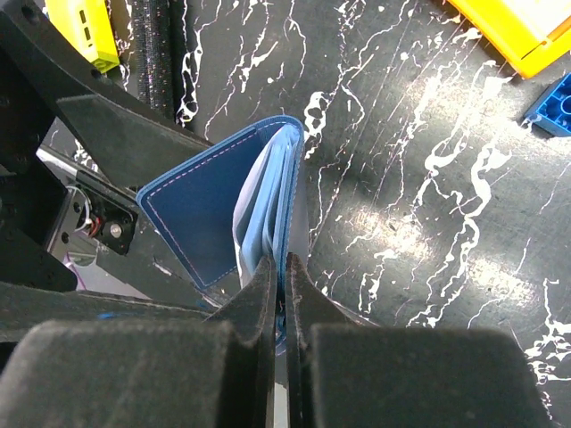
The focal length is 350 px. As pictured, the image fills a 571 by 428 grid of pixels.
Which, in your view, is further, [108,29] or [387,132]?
[108,29]

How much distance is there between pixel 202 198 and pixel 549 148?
0.293 meters

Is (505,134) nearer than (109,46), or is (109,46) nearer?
(505,134)

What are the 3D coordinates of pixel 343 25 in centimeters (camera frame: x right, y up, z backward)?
(5.6, 18.5, -33.4)

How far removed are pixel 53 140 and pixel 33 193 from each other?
1.424ft

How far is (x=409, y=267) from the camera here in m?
0.351

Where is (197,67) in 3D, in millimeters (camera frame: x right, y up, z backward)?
(-102, 174, -403)

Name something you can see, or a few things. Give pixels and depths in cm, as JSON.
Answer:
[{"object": "card holder", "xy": [206, 215], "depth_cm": 16.8}]

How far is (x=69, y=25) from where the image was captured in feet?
1.397

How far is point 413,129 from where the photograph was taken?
327mm

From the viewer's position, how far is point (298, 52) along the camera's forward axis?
0.356 meters

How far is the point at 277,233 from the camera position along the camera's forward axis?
5.05 inches

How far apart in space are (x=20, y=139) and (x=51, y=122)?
0.023m

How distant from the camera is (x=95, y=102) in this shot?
0.160 m

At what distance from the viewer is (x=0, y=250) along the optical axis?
13.0 centimetres

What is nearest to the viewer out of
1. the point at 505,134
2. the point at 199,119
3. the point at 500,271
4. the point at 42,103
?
the point at 42,103

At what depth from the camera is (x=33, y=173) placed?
165 millimetres
